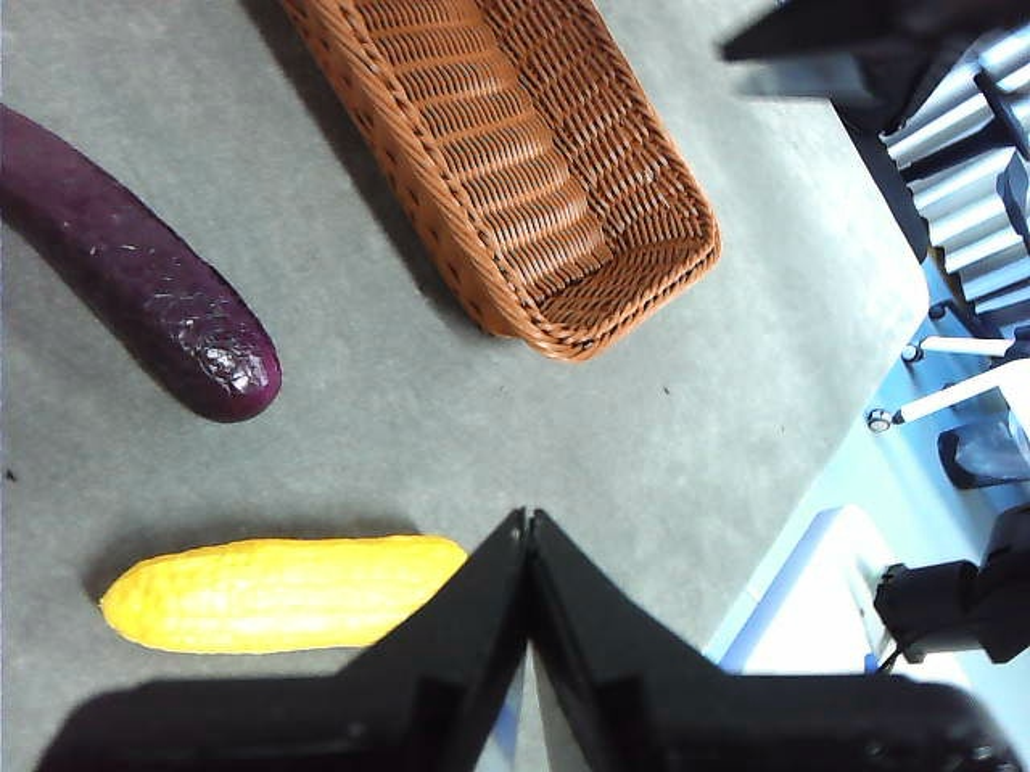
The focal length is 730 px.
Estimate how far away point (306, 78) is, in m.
0.374
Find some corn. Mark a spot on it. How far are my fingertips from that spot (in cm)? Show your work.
Where the fingertips would meet: at (526, 534), depth: about 13.3 cm
Corn: at (282, 594), depth: about 24.6 cm
Ahead = object depth - fingertip depth = 24.6 - 13.3 = 11.3 cm
Right of the fingertips: about -8.2 cm
Down from the fingertips: about 4.3 cm
Straight-line distance = sqrt(ahead^2 + right^2 + down^2) = sqrt(11.3^2 + (-8.2)^2 + 4.3^2) = 14.6 cm
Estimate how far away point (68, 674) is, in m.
0.235
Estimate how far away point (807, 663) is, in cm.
46.8
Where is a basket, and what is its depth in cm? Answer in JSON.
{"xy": [501, 153], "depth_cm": 42.9}
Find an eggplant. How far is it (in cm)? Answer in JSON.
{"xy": [137, 266], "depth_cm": 25.5}
